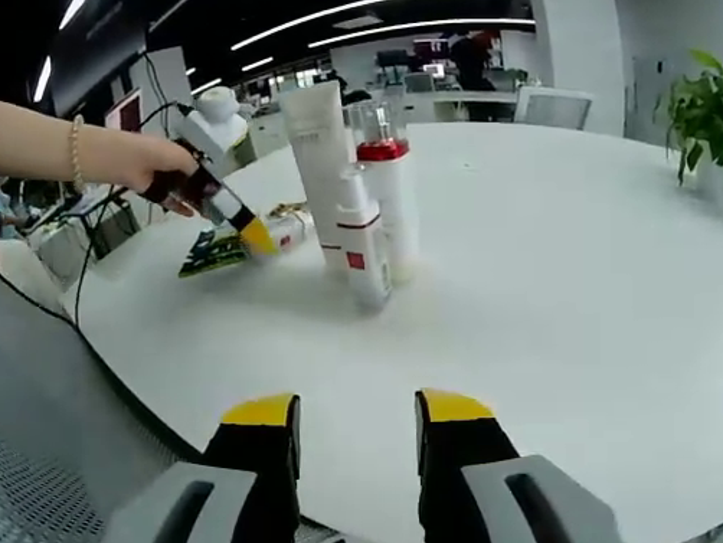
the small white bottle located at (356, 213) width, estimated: 3.2 cm
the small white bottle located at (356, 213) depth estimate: 21.7 cm
